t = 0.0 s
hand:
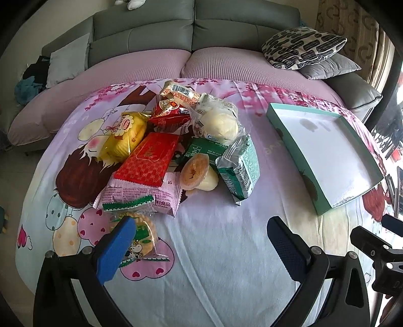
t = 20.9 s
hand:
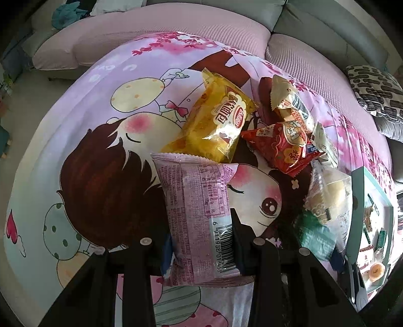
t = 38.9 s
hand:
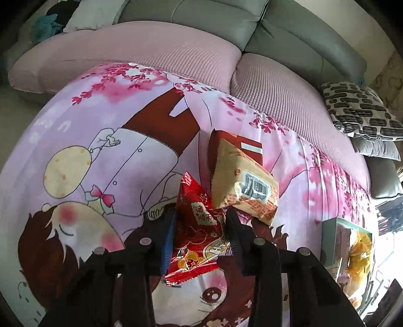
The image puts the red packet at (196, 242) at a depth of 100 millimeters.
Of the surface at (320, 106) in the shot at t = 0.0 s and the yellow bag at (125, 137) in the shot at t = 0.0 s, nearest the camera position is the yellow bag at (125, 137) in the shot at t = 0.0 s.
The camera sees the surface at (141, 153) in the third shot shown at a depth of 154 millimeters.
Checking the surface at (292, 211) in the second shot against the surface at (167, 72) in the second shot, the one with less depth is the surface at (292, 211) in the second shot.
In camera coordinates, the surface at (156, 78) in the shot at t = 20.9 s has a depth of 177 millimeters.
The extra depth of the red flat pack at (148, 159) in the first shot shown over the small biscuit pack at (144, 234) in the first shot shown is 46 millimeters.
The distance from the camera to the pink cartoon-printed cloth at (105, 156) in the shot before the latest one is 133 millimeters.
